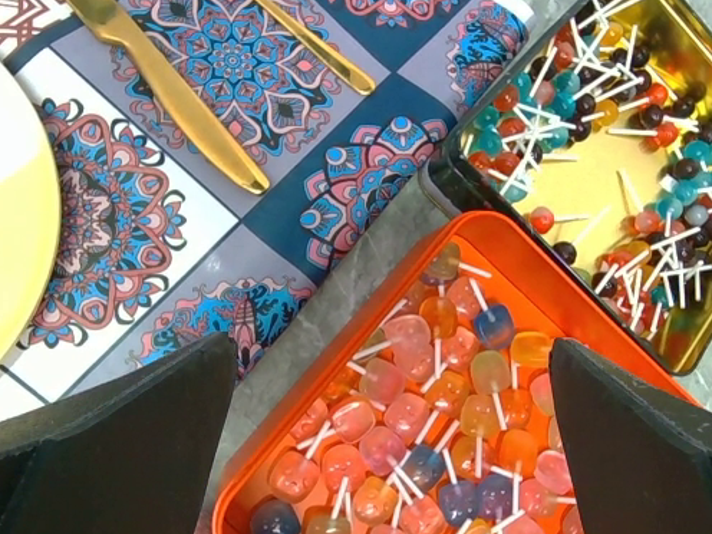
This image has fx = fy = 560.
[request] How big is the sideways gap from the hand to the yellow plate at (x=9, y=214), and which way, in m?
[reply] 0.169 m left
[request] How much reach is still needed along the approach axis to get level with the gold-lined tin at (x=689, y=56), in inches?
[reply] roughly 9.3 in
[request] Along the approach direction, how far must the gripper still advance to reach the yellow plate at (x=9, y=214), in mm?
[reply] roughly 91 mm
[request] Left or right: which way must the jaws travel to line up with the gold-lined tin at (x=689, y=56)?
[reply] right
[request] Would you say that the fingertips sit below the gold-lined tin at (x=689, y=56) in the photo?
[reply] yes
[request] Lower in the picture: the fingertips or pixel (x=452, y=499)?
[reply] pixel (x=452, y=499)
